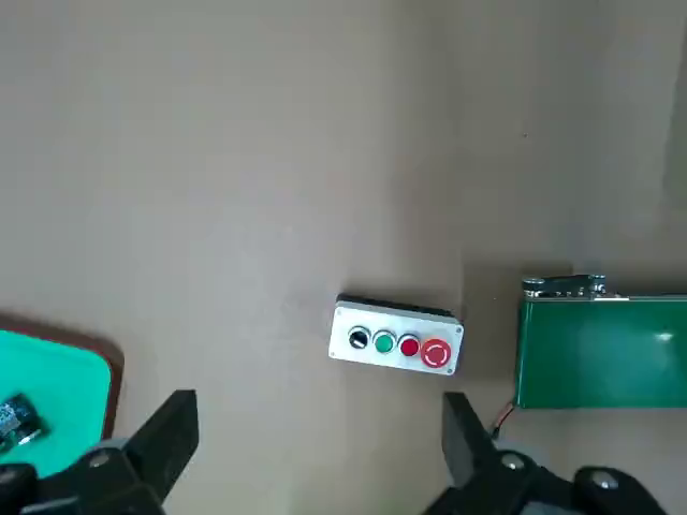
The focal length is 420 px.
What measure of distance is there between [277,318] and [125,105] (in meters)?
0.358

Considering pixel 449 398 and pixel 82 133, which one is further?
pixel 82 133

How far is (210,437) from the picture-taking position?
2.119 ft

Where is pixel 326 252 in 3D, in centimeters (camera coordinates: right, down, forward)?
(-2.6, -1.5, 59.3)

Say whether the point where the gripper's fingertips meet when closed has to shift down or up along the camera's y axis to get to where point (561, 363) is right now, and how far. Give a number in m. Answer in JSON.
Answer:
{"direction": "down", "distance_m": 0.082}

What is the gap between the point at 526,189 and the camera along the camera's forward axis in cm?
57.6

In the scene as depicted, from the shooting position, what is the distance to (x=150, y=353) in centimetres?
62.2

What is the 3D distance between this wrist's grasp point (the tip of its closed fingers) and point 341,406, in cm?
50.8

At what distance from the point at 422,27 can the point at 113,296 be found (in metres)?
0.571

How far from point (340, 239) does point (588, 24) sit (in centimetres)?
43.0

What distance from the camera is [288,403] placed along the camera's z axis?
2.084ft

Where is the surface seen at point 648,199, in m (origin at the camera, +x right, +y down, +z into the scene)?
(0.425, -0.090, 0.577)

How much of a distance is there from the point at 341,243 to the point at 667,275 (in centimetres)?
47.2

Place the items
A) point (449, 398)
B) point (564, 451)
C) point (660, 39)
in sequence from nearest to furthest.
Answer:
1. point (449, 398)
2. point (660, 39)
3. point (564, 451)

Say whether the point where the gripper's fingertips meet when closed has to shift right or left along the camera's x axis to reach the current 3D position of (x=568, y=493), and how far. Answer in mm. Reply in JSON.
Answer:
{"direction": "right", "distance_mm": 59}

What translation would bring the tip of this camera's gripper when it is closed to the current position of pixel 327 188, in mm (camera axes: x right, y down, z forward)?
(-16, -155, 421)

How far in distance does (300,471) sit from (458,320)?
34.6 centimetres

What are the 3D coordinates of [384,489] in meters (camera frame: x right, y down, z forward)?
(0.063, 0.362, 0.660)

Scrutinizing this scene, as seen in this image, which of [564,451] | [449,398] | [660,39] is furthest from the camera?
[564,451]

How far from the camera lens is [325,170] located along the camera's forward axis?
0.572m

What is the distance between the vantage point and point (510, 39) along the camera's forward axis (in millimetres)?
541

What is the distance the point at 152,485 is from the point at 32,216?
2.058ft

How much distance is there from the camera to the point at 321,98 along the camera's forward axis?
1.822ft

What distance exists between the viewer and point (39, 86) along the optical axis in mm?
554

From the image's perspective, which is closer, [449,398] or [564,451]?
[449,398]

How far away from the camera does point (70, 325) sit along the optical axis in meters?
0.614
